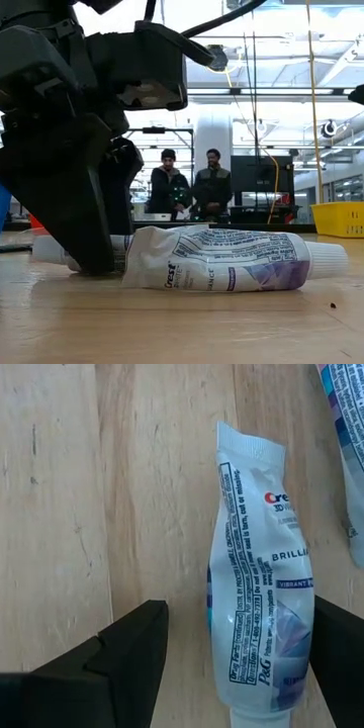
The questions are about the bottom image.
**Give the horizontal offset in the image from the fingertips to the white toothpaste tube at (259,607). I need it in millimeters.**
5 to the right

**For this image, determine the depth of the white toothpaste tube at (259,607). I need it in millimeters.**
90

